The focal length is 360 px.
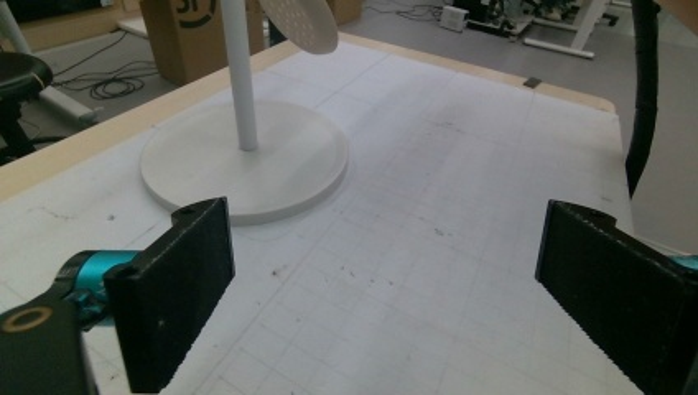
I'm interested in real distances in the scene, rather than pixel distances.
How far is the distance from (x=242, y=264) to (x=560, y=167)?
0.367 metres

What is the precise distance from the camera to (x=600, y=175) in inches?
16.14

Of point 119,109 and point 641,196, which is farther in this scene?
point 119,109

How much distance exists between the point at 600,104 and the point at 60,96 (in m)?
1.922

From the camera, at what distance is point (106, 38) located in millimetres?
2196

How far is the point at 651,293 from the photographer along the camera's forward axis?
63 millimetres

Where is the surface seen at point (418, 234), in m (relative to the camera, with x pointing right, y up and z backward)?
(0.061, -0.032, -0.316)

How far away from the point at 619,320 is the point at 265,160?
32.8cm

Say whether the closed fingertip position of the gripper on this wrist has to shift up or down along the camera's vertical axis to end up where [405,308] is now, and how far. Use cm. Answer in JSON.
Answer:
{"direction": "down", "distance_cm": 7.3}

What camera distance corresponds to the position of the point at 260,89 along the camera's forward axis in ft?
1.644

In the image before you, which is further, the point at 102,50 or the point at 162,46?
the point at 102,50

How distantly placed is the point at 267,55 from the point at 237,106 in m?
0.327

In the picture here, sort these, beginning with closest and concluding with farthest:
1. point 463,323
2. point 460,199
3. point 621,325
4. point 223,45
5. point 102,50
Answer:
point 621,325 → point 463,323 → point 460,199 → point 223,45 → point 102,50

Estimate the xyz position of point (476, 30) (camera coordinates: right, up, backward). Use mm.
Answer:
(1065, 1402, -2976)

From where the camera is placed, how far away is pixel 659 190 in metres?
1.542

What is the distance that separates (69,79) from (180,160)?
1.960 m

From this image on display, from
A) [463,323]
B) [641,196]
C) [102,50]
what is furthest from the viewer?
[102,50]

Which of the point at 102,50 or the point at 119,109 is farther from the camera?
the point at 102,50

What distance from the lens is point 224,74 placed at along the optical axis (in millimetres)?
544

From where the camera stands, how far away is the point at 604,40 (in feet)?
10.175

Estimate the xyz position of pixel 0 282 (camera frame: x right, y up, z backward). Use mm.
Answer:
(-246, -60, -251)

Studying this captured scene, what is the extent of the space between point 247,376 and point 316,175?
189mm

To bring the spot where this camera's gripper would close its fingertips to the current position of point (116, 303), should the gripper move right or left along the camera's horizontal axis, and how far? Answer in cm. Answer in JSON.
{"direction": "left", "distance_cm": 4.9}

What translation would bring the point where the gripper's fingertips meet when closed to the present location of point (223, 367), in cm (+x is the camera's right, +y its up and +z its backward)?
(-8.7, -9.7, -10.6)

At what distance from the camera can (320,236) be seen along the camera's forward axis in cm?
30.6

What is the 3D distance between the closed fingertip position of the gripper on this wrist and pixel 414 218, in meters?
0.223

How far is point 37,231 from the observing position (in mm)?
287
